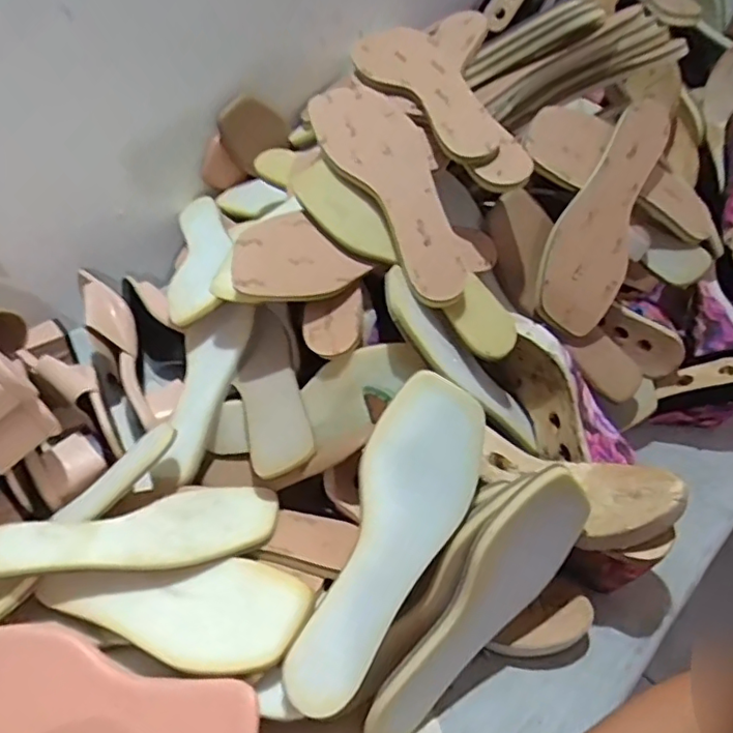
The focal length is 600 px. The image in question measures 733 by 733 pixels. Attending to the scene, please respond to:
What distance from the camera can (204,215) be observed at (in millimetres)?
713

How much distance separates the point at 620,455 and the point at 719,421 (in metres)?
0.166

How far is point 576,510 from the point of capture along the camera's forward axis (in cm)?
45.1

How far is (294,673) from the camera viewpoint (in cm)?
40.6

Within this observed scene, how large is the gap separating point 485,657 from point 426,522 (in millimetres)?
149

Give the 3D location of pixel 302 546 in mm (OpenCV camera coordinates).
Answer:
(-51, 144, 485)

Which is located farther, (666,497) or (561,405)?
(561,405)

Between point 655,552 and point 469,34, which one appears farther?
point 469,34

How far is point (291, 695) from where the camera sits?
401 mm

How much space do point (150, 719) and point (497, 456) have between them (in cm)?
33.1

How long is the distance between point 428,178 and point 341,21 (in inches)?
13.08

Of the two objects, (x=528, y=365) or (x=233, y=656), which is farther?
(x=528, y=365)

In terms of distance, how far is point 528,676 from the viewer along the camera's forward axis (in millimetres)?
494

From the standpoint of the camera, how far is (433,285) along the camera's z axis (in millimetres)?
519

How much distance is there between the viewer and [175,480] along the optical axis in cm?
56.4

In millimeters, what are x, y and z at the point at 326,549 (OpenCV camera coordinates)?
(-32, 145, 481)

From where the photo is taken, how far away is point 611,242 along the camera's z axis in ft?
1.953

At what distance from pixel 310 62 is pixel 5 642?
697 millimetres

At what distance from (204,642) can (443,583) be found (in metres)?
0.178

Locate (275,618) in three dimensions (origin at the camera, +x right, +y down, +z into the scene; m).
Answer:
(-0.064, 0.178, 0.428)

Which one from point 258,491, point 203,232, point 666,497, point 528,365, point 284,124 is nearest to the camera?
point 666,497

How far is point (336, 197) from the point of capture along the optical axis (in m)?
0.552

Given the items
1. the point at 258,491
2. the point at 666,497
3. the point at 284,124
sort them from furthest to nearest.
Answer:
the point at 284,124, the point at 258,491, the point at 666,497
